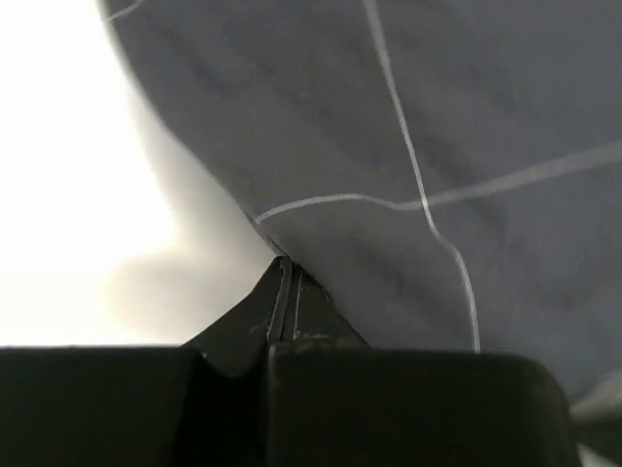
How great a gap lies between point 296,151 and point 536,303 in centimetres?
10.4

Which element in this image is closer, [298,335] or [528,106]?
[298,335]

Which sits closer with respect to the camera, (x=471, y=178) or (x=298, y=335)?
(x=298, y=335)

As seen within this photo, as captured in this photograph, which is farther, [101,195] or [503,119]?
[101,195]

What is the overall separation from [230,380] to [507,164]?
0.512 ft

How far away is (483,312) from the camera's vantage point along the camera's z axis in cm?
16.8

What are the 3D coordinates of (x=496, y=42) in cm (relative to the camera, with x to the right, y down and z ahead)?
(6.9, -7.1, 17.0)

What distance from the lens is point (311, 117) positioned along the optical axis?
18.0cm

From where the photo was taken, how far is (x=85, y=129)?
0.251 metres

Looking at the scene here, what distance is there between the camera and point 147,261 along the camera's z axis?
26.5cm

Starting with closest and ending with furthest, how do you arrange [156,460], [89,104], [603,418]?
[156,460], [603,418], [89,104]

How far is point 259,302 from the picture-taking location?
0.106m

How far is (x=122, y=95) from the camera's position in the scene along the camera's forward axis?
252 mm

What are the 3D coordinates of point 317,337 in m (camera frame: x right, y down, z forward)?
(0.001, 0.019, 0.086)

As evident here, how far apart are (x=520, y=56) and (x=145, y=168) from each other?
0.193 m

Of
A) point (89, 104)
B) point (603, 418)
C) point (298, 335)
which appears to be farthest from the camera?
point (89, 104)

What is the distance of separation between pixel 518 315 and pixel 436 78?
0.092m

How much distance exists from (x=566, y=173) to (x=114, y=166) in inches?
8.67

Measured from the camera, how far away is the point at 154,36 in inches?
7.22

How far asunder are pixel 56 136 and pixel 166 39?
0.106 m

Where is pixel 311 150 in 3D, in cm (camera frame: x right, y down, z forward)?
(0.0, -3.1, 17.7)

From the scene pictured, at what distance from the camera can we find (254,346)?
0.081 meters

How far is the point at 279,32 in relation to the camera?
0.587ft
